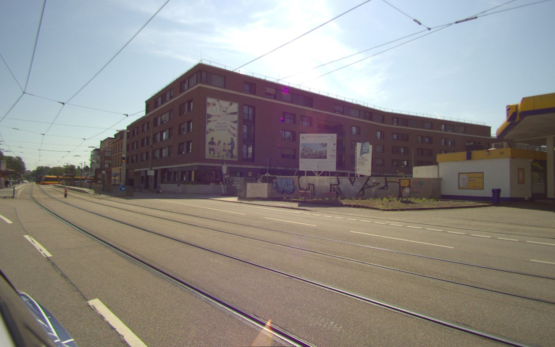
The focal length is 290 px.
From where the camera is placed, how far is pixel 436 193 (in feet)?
75.3

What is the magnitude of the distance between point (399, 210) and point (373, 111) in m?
48.9

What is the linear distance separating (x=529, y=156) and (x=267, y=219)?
19.3 meters

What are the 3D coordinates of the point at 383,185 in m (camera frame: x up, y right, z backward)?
(-1.05, 9.04, -23.60)

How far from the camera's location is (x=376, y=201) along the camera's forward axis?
20486 mm

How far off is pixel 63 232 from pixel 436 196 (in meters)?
24.1

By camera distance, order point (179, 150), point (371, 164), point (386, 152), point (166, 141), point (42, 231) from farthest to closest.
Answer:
1. point (386, 152)
2. point (166, 141)
3. point (179, 150)
4. point (371, 164)
5. point (42, 231)

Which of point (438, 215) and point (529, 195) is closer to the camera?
point (438, 215)

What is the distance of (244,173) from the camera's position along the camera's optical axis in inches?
1694

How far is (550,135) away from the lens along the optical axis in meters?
19.6

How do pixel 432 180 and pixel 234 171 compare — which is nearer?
pixel 432 180

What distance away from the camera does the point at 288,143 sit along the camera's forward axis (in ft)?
157

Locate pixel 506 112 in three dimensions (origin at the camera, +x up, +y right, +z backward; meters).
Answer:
(3.07, 12.27, -15.14)

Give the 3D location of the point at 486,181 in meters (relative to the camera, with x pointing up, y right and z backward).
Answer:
(-0.59, 14.94, -20.18)

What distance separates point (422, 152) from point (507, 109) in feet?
187

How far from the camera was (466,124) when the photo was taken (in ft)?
240

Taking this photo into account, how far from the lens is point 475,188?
20.8 m

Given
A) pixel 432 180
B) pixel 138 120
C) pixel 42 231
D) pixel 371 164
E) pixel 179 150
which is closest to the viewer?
pixel 42 231

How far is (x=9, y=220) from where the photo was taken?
34.8 ft

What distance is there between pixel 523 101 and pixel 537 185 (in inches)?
387

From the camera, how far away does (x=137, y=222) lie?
1069 centimetres

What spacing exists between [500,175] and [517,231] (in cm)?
1114

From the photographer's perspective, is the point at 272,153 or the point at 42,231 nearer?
the point at 42,231
